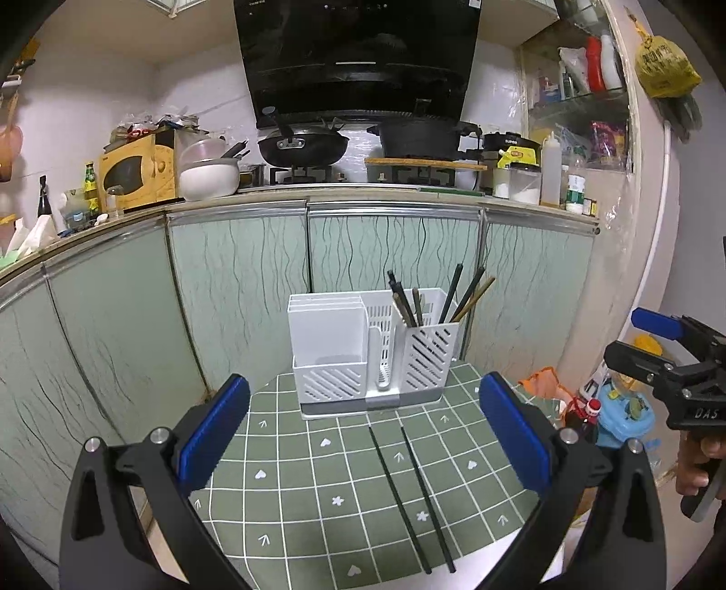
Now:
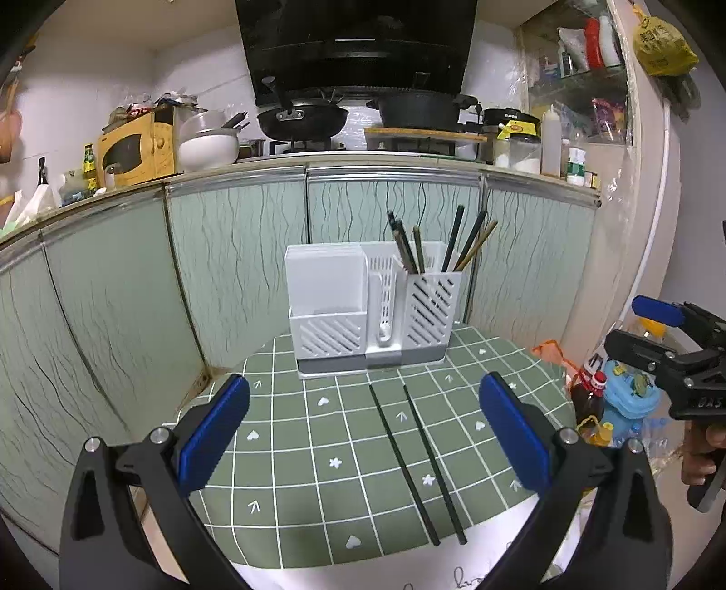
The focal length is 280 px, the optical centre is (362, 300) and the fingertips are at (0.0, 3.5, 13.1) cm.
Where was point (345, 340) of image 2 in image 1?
[346, 386]
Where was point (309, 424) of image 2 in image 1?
[313, 464]
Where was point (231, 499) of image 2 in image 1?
[243, 534]
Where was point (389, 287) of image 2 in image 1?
[389, 333]
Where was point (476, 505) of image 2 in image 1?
[466, 538]
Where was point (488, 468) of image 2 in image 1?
[478, 504]
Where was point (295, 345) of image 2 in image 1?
[297, 388]
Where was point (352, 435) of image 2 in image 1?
[353, 475]
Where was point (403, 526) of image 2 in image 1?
[399, 556]
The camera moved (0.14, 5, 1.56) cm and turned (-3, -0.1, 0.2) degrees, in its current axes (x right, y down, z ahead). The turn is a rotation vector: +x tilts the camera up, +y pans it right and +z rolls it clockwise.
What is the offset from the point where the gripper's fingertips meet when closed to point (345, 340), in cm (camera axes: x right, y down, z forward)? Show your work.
Match in image 1: (346, 386)
Lens distortion: too large to triangulate
Estimated depth ≈ 38.8 cm
Right of the camera = (x − centre x) × depth / focal length = (345 − 362) × 38.8 / 280 = -2.4 cm
Down from the camera = (y − centre y) × depth / focal length = (340 − 300) × 38.8 / 280 = 5.5 cm
From the fingertips = (right, down, depth) − fingertips = (-2.4, 5.5, 38.8) − (0.0, 3.5, 13.1) = (-2.4, 2.0, 25.7) cm
Between the fingers? no
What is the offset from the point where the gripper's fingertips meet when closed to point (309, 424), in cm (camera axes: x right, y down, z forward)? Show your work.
Match in image 1: (313, 464)
Lens distortion: too large to triangulate
Estimated depth ≈ 33.3 cm
Right of the camera ≈ -6.8 cm
Down from the camera ≈ 16.0 cm
From the fingertips = (right, down, depth) − fingertips = (-6.8, 16.0, 33.3) − (0.0, 3.5, 13.1) = (-6.8, 12.5, 20.2) cm
Between the fingers? no
